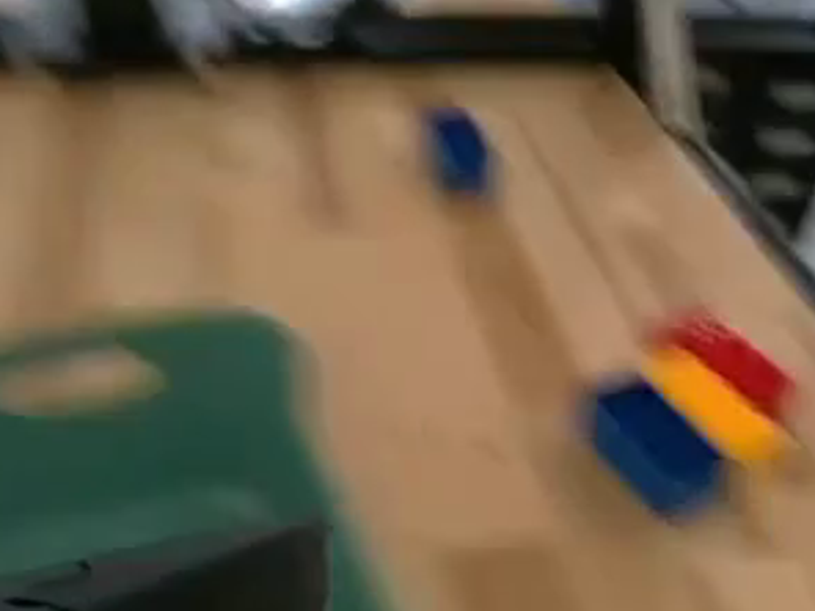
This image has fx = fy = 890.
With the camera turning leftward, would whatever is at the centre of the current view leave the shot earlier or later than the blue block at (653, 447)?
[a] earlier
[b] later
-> [b]
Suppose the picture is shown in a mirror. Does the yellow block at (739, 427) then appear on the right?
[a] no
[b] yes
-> [a]
